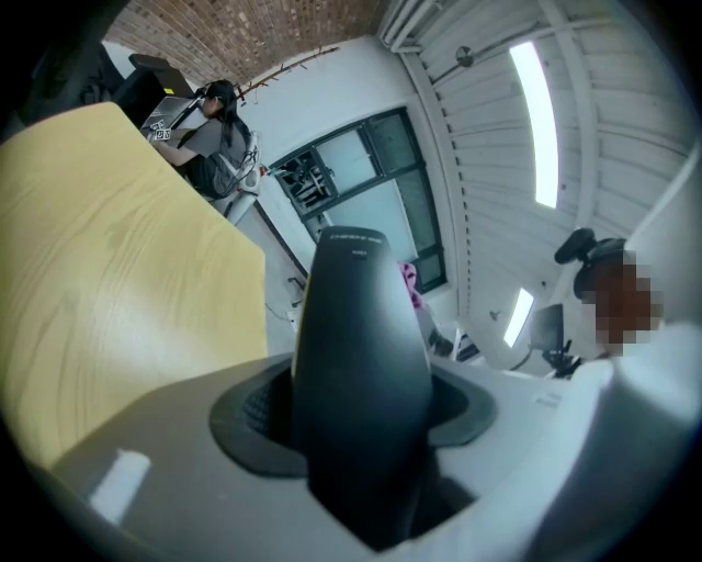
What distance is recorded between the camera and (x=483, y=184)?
1652 mm

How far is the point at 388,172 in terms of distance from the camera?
7.386 feet

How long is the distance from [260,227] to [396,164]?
217.2 cm

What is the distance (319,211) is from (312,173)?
0.558 meters

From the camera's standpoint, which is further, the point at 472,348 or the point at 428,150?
the point at 472,348

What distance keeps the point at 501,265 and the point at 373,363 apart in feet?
9.426

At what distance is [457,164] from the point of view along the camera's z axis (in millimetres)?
1871

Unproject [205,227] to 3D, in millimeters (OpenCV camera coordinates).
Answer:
(-338, -110, 297)

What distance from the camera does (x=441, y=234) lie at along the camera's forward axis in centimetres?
284.4

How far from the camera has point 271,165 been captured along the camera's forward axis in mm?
1891

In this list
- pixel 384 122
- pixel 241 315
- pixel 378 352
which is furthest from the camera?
pixel 384 122

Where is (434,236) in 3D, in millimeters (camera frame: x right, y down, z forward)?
(1548, -753, 2942)

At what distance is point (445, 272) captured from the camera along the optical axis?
11.073ft

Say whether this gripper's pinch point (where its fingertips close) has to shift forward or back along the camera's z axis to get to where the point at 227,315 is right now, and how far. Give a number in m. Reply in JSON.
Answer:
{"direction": "forward", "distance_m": 0.162}

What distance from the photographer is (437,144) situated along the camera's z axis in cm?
175.4

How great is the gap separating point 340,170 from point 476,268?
2840 millimetres

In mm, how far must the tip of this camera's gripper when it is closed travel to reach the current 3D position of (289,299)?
1931

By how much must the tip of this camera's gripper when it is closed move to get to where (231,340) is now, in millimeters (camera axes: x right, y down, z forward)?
(-233, 67, 145)

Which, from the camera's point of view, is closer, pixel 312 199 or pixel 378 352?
pixel 378 352

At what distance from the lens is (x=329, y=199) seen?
2346 millimetres

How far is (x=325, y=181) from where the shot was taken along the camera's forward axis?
219.9 centimetres

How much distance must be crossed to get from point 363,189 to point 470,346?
260.13 inches

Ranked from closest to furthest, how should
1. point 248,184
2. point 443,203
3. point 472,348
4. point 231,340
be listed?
point 231,340
point 248,184
point 443,203
point 472,348

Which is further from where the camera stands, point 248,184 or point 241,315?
point 248,184

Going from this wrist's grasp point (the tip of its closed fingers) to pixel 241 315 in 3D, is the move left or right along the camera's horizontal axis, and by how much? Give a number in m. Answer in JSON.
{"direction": "left", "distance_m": 0.246}

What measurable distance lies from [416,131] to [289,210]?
222.6cm

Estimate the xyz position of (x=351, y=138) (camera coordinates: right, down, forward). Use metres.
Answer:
(-0.031, -1.918, 1.932)
